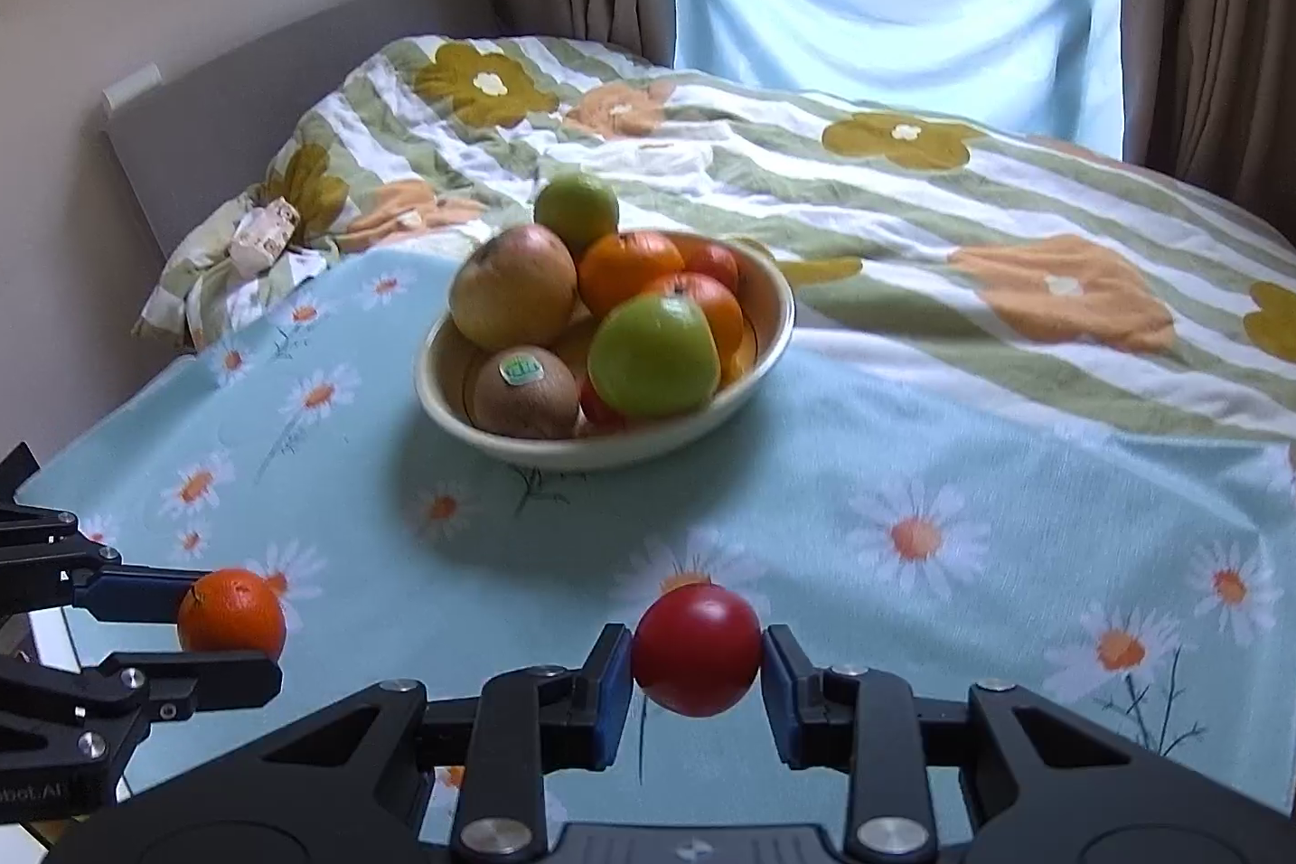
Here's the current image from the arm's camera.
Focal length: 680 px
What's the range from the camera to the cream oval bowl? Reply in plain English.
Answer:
Depth: 0.304 m.
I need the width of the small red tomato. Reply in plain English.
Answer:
That'd be about 0.027 m.
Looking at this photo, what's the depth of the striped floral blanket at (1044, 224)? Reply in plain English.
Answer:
It's about 0.788 m away.
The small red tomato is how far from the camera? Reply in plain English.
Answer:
Estimated at 0.132 m.
